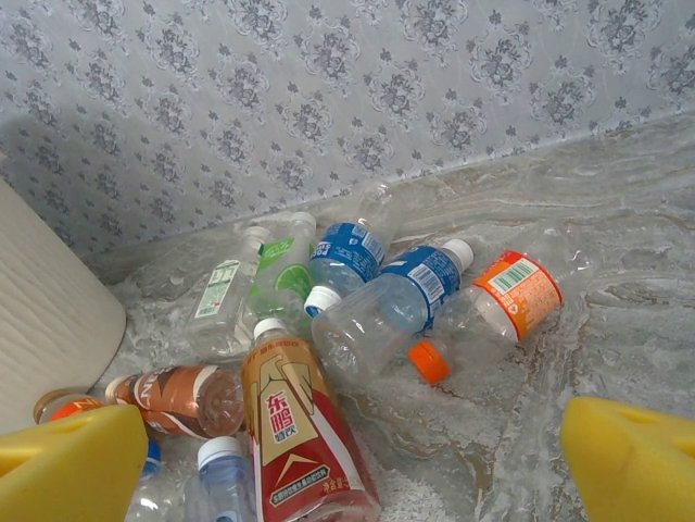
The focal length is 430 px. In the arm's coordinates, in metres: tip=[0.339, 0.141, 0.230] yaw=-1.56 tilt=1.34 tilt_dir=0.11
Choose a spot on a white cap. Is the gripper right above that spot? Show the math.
White cap: pixel (462, 255)
Where the gripper would land: below the picture
Offset right in the picture ≈ 0.037 m
Offset up in the picture ≈ 0.243 m
Picture right, in the arm's axes = (cos(yaw), sin(yaw)) = (cos(-1.56), sin(-1.56)) = (0.011, -1.000)
Picture up, in the arm's axes = (-sin(yaw), cos(yaw)) = (1.000, 0.011)
Move = offset right * picture right + offset up * picture up = 0.037 * (0.011, -1.000) + 0.243 * (1.000, 0.011) = (0.243, -0.034) m
Target = tip + move = (0.339, 0.141) + (0.243, -0.034) = (0.582, 0.107) m
Length of the move = sqrt(0.243^2 + (-0.034)^2) = 0.245 m
Lined up (within 0.02 m)? 0.245 >= 0.02, so no
